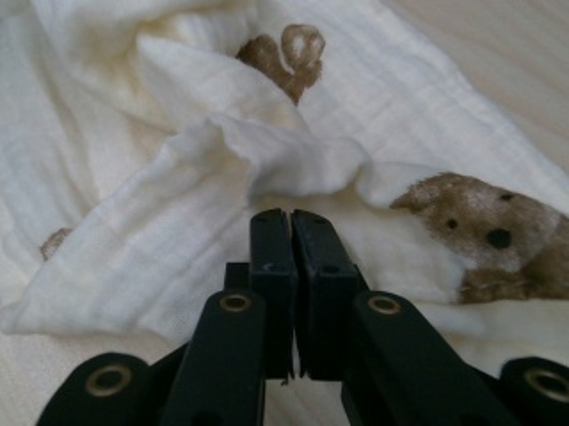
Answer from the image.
Q1. What depth does the camera see the spot at pixel (43,311) at? In centimetres, please. Spell it out.
A1. Nine centimetres.

Q2. Let me know the depth of the spot at pixel (527,116). In centimetres, please. Spell it out.
A2. Fifteen centimetres.

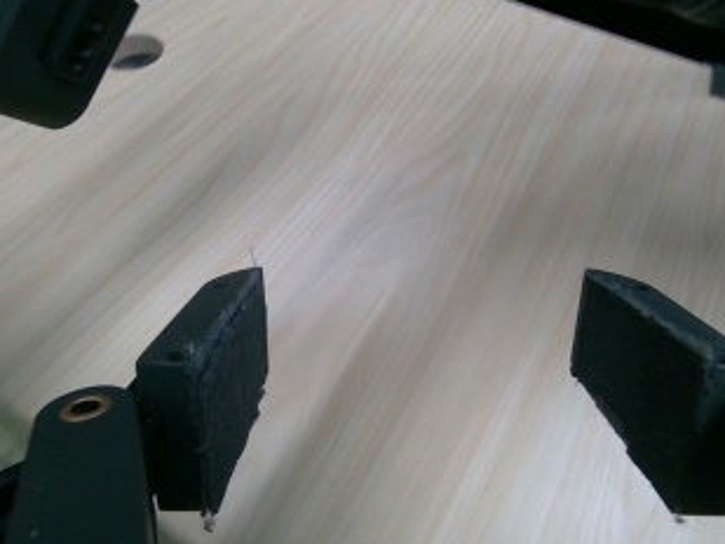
Q3. What depth does the camera see the spot at pixel (205,420) at? In centimetres, please. Spell it out.
A3. Seven centimetres.

Q4. Let me know the depth of the spot at pixel (439,317). In centimetres, please. Spell it out.
A4. Twenty-nine centimetres.

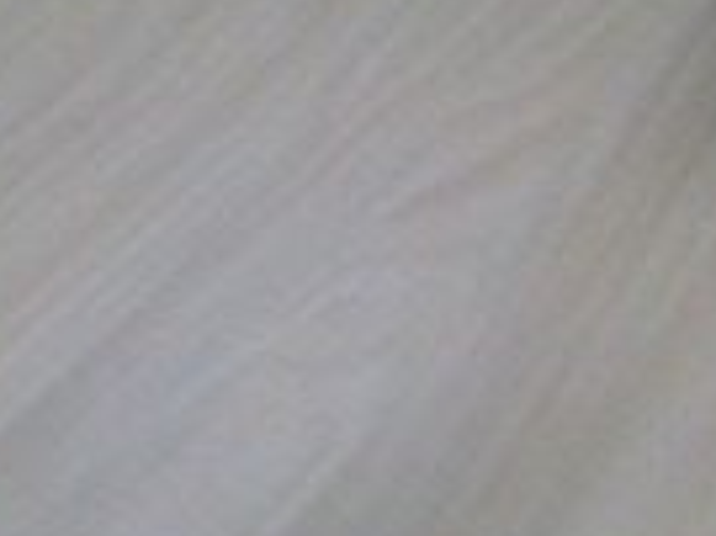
Q5. What depth does the camera see the spot at pixel (294,278) at? In centimetres, please. Spell it out.
A5. Twenty-nine centimetres.

Q6. Let me know the depth of the spot at pixel (575,29). In centimetres, please. Spell it out.
A6. Thirty-six centimetres.

